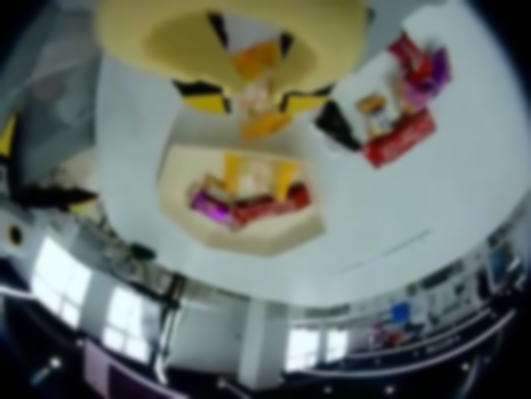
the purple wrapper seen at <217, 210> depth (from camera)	21.9 cm
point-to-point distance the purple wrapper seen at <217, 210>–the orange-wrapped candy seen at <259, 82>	15.6 cm
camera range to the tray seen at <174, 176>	19.7 cm
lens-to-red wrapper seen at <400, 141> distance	12.8 cm
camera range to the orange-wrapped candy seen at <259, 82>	10.8 cm
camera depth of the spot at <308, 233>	23.1 cm
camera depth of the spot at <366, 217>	23.9 cm
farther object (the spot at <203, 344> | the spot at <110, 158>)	The spot at <203, 344>
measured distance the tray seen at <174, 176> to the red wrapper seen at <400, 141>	24.5 cm
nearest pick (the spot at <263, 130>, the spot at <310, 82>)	The spot at <310, 82>
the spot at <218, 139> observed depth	16.4 cm
